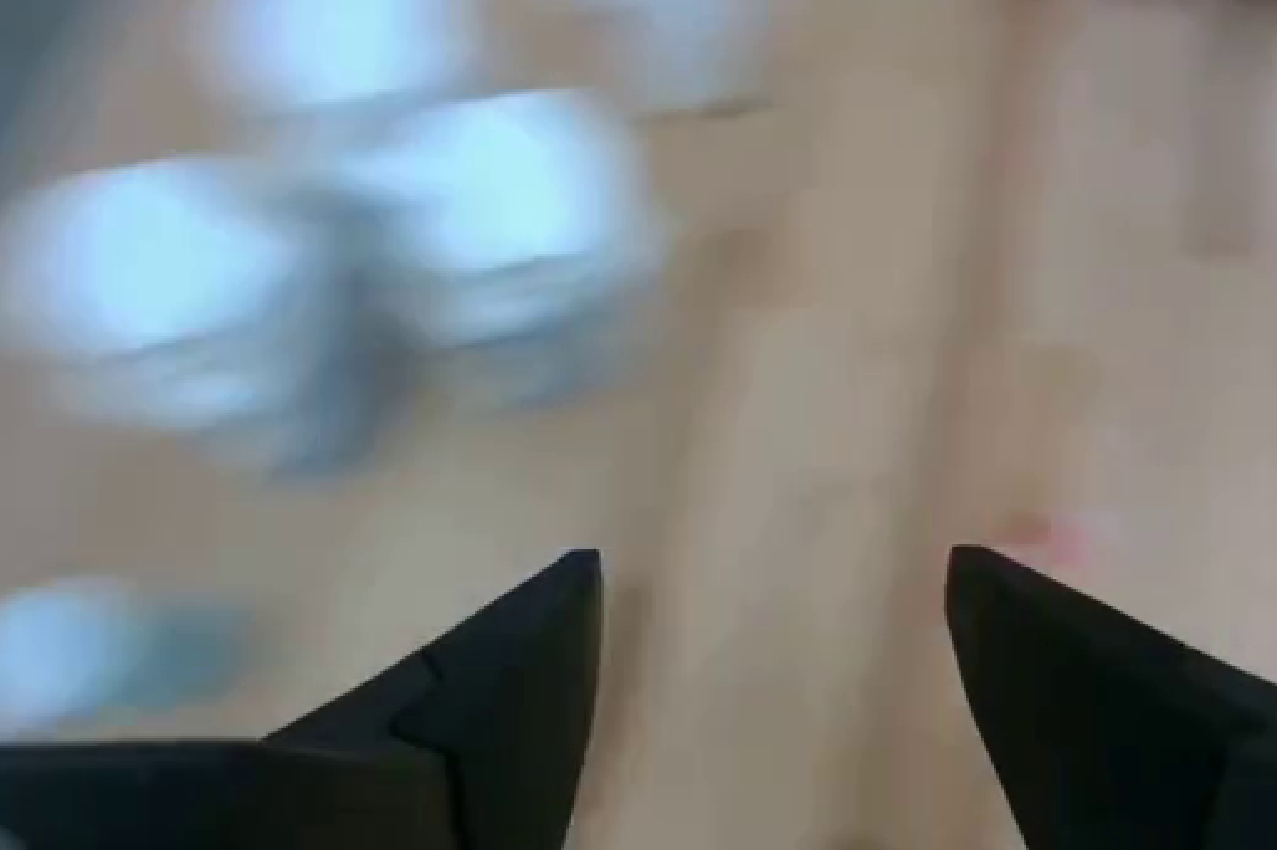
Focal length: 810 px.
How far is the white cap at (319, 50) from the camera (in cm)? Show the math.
True size ≈ 14.3 cm
Opposite edges: (199, 50), (475, 50)
Size in the image = 475 - 199 = 276 px
Depth = focal length · true size / size in the image = 810 · 14.3 / 276 = 42.0 cm
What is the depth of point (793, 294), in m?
0.413
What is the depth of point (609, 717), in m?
0.356
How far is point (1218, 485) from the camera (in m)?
0.408
